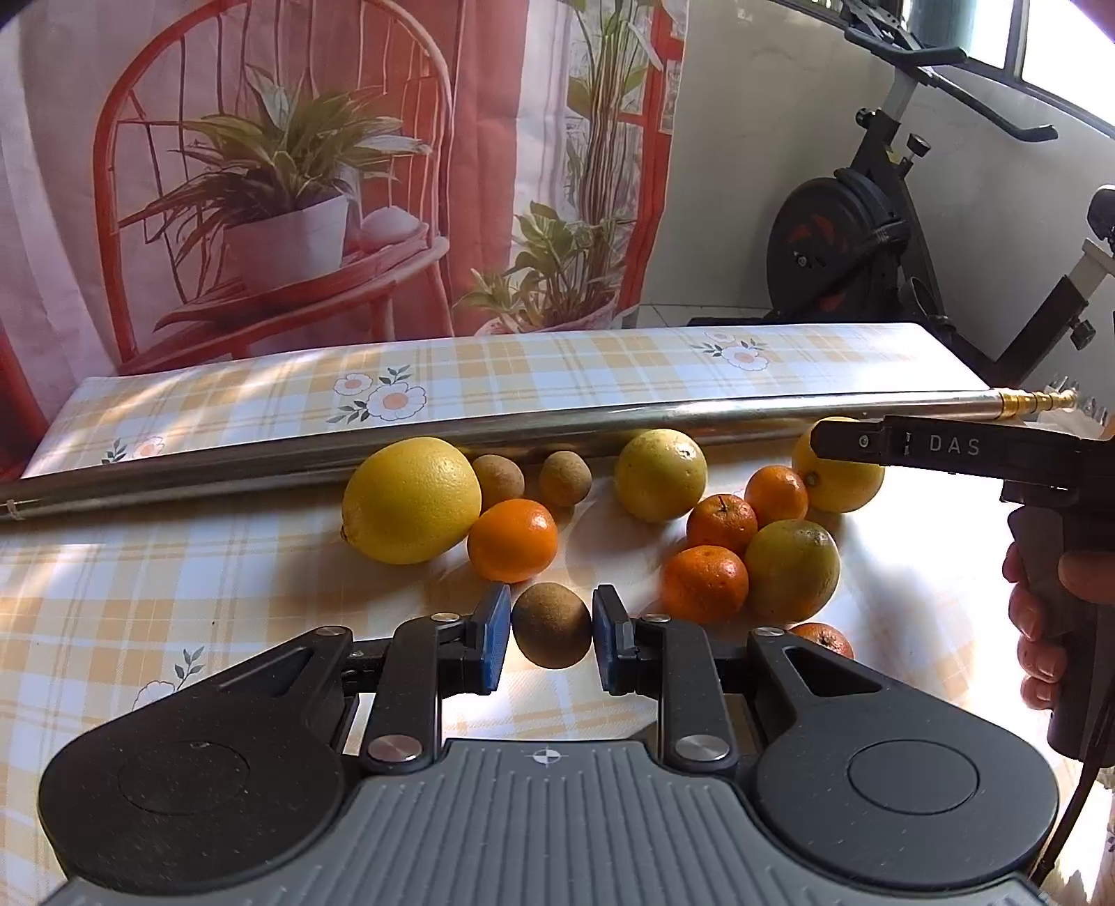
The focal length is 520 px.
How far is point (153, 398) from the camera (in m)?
0.315
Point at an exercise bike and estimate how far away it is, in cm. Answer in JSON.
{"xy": [851, 237], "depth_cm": 94.5}
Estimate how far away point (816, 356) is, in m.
0.408
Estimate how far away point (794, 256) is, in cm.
115.2
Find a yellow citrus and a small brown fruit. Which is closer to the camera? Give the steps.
Yellow citrus: pixel (660, 474), depth ≈ 24.5 cm
Small brown fruit: pixel (551, 624), depth ≈ 13.6 cm
Depths: 13.6 < 24.5
Answer: small brown fruit
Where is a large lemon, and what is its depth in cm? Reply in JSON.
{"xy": [412, 499], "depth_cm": 20.9}
